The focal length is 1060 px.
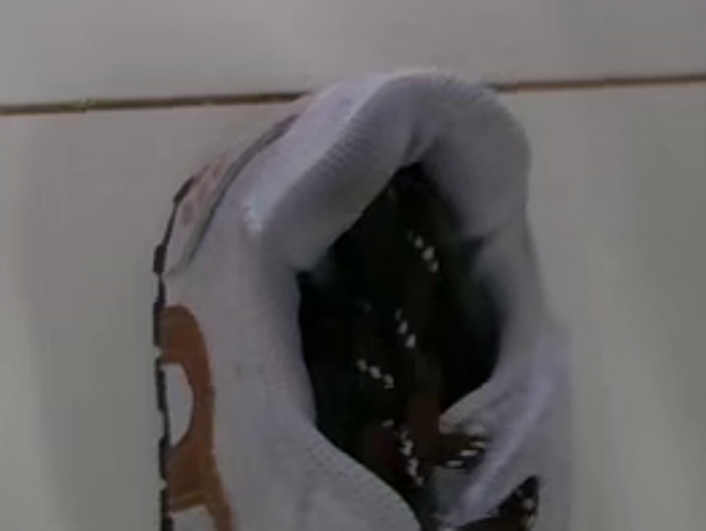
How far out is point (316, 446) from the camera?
122 mm

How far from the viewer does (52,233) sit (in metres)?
0.184

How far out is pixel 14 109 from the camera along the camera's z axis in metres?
0.186

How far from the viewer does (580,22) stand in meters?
0.209

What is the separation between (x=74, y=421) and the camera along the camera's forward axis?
0.593 feet

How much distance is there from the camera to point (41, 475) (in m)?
0.179
